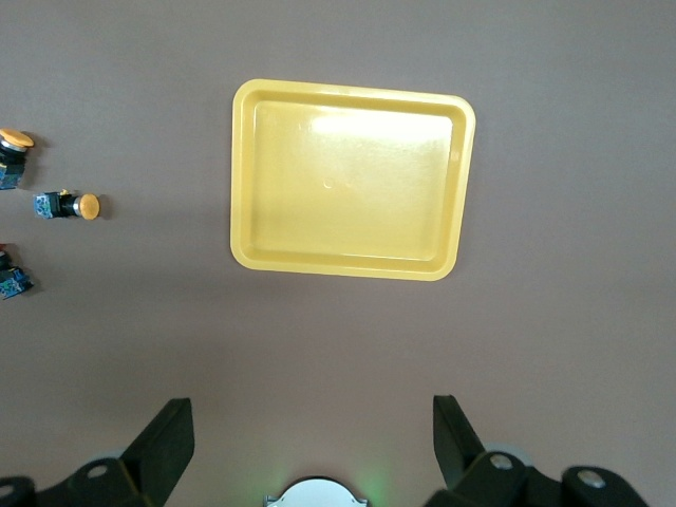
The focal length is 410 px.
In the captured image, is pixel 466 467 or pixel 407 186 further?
pixel 407 186

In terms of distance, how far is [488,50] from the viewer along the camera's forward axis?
56.1 cm

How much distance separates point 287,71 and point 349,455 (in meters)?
0.629

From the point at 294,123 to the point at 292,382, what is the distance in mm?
411

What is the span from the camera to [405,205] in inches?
24.08

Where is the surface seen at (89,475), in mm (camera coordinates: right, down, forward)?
(-63, 55, 101)

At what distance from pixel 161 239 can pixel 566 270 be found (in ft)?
2.063

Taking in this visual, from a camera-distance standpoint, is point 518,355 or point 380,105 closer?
point 380,105

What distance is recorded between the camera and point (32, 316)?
64.4cm

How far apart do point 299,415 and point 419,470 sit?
23.9cm

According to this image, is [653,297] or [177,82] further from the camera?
[653,297]

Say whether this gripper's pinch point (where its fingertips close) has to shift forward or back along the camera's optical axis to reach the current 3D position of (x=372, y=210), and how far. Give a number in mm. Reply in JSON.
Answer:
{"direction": "forward", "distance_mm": 449}

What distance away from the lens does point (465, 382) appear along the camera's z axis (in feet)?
2.232

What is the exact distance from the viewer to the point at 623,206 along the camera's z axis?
2.016ft

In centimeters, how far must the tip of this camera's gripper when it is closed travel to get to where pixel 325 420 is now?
57.5

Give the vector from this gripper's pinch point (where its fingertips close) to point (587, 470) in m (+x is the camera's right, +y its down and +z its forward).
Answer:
(0.071, -0.007, -0.065)

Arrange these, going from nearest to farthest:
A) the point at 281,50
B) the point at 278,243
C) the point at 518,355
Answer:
the point at 281,50
the point at 278,243
the point at 518,355

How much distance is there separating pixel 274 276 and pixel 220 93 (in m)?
0.275

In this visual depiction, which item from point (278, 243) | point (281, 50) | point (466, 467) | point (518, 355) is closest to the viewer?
point (466, 467)

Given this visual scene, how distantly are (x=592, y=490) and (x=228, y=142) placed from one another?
1.908 feet

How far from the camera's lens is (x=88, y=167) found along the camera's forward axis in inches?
23.31

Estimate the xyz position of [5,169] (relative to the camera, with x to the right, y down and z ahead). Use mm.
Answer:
(-462, -118, 560)

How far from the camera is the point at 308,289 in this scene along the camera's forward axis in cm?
63.9

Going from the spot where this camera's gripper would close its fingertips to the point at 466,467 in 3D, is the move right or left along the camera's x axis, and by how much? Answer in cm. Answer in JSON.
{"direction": "right", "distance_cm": 4.6}

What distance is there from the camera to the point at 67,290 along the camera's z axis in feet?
2.084

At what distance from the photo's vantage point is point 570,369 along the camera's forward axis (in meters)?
0.677

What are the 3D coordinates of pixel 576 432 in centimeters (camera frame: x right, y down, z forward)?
(41.2, 31.0, 70.7)
